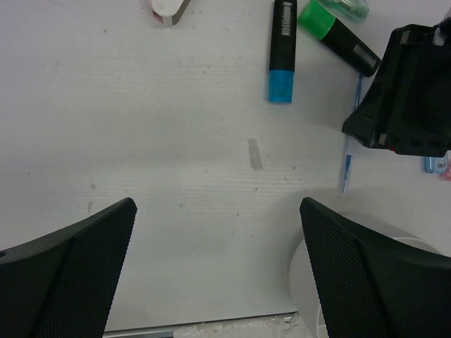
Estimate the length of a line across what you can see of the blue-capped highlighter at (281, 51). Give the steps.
Real span: about 2.6 cm
Edges: (270, 51), (294, 52)
Span in the image = sqrt((294 - 270)^2 + (52 - 51)^2) = 24 px
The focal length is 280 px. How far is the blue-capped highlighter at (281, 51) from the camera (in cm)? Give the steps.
Distance from the camera = focal length * real span / span in the image = 280 * 2.6 / 24 = 30.3 cm
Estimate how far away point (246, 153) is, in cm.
30.7
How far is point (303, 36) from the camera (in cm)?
29.6
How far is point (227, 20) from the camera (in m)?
0.28
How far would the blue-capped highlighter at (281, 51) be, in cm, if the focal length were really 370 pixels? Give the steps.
Distance from the camera = focal length * real span / span in the image = 370 * 2.6 / 24 = 40.1 cm
